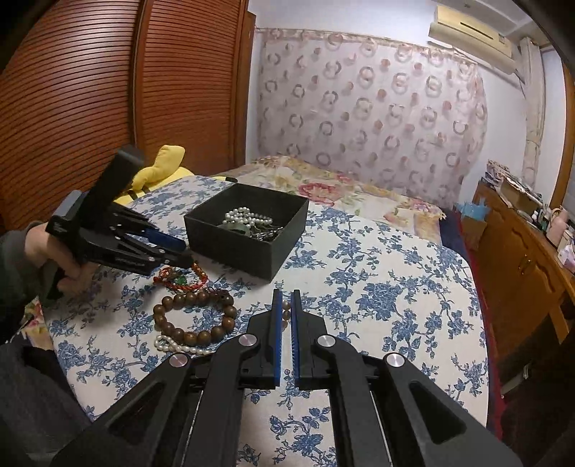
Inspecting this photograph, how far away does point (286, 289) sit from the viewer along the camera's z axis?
0.25 m

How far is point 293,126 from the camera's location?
6.675 feet

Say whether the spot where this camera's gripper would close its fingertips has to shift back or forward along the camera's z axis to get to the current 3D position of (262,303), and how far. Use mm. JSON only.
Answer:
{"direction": "forward", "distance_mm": 104}

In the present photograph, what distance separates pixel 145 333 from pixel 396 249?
0.36 m

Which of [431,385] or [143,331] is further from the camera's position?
[143,331]

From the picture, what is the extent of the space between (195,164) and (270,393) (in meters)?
1.25

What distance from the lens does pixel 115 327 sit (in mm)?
177

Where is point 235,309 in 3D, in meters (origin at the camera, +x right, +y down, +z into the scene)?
(-0.050, 0.067, 0.211)

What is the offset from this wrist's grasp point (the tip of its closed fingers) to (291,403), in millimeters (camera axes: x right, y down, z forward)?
(3, 96, 17)

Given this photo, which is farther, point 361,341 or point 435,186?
point 435,186

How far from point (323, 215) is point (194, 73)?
3.562ft

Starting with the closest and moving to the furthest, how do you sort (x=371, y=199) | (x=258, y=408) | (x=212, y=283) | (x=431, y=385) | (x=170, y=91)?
(x=431, y=385), (x=258, y=408), (x=212, y=283), (x=170, y=91), (x=371, y=199)

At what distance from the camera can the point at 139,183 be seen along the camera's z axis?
1.971 ft

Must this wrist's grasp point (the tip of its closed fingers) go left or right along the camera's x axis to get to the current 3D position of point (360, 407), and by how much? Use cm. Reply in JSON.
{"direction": "right", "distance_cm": 1.9}

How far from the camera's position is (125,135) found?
69.4 cm

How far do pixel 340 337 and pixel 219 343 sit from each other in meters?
0.12

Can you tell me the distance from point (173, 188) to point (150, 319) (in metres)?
0.37

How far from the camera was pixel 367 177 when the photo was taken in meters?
1.99

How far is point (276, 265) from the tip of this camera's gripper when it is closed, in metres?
0.13

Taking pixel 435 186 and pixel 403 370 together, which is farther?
pixel 435 186

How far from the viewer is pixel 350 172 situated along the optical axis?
6.718ft

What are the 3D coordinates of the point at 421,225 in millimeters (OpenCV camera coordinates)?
(706, -91, 1009)

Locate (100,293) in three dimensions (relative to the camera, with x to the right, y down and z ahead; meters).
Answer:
(-0.243, 0.067, 0.208)

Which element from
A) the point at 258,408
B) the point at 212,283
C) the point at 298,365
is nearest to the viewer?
the point at 298,365

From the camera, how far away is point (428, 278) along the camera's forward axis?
275 mm

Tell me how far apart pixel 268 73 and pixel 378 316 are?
243.7 centimetres

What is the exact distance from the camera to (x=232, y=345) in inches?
2.91
